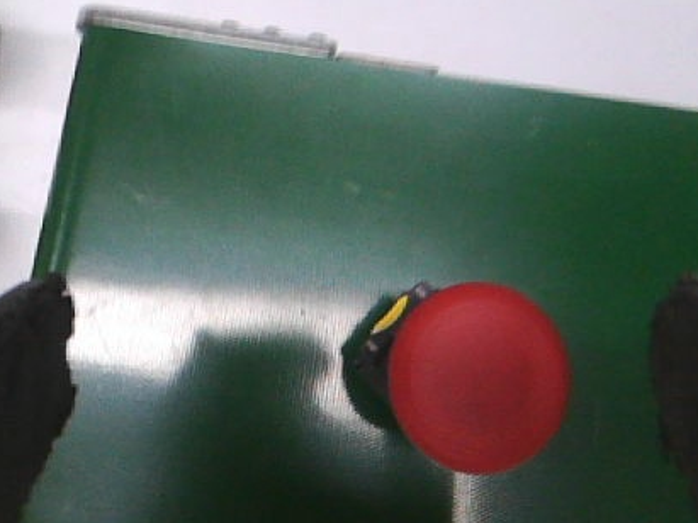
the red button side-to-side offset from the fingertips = Right by 24 millimeters
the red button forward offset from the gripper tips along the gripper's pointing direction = 57 millimeters
